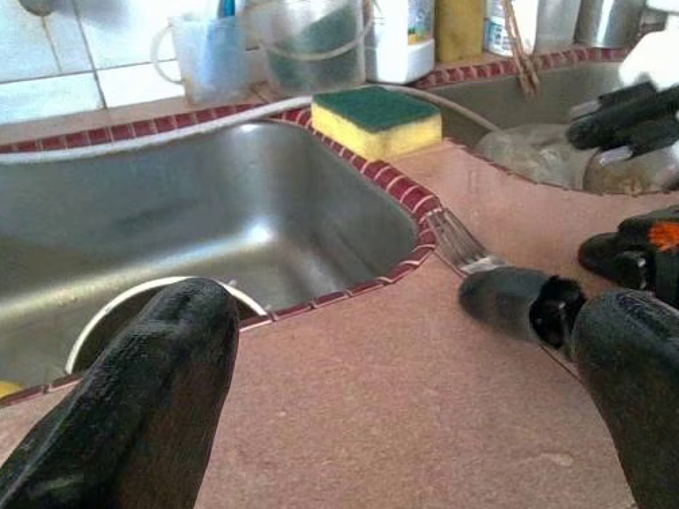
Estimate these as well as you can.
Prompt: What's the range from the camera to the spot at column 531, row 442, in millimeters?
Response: 187 mm

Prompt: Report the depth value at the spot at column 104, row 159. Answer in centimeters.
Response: 50 cm

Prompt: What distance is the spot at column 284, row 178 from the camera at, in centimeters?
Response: 54 cm

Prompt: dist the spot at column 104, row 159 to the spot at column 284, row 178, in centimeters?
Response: 16 cm

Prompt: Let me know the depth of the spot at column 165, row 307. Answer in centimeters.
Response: 9 cm

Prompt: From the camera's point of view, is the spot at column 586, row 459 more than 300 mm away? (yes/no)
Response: No

